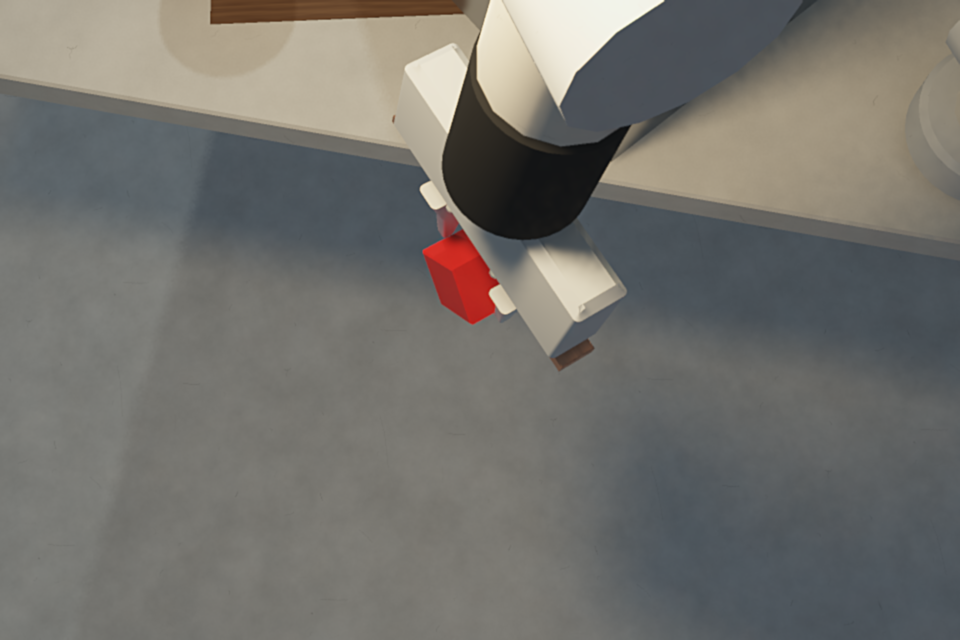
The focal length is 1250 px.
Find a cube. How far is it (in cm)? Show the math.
Position in the image: (461, 277)
Endpoints: (441, 241), (483, 317)
Span in pixels = sqrt((483 - 441)^2 + (317 - 241)^2) = 87 px
True span: about 4.0 cm
Distance = focal length * true span / span in pixels = 1250 * 4.0 / 87 = 57.5 cm
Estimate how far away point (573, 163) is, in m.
0.406
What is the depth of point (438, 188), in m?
0.521
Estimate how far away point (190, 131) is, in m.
1.517
